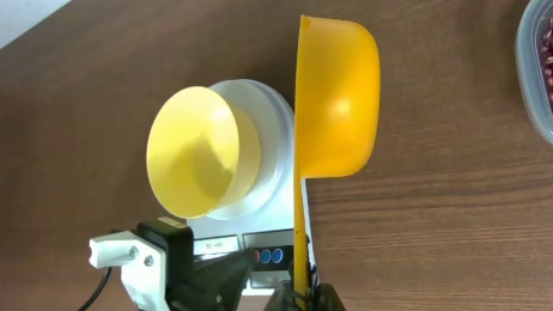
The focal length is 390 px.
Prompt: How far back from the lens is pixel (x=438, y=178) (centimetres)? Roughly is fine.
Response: Approx. 31 cm.

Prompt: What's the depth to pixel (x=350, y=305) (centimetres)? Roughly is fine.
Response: Approx. 34 cm.

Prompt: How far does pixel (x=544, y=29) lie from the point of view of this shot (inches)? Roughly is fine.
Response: Approx. 9 in.

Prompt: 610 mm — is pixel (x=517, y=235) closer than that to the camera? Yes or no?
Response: Yes.

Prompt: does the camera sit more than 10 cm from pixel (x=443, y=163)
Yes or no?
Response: Yes.

